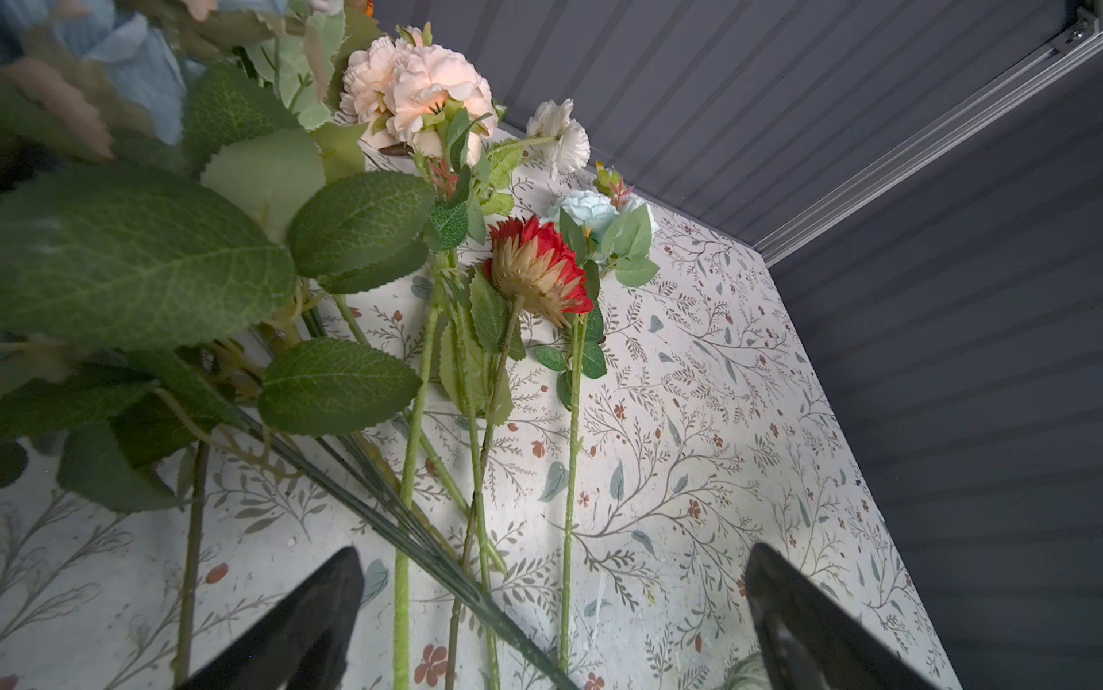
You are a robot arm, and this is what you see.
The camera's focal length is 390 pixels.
required jaw opening for the red bloom @ (536,274) (centimeters) = 6.2
the red bloom @ (536,274) depth (centimeters) = 28.0
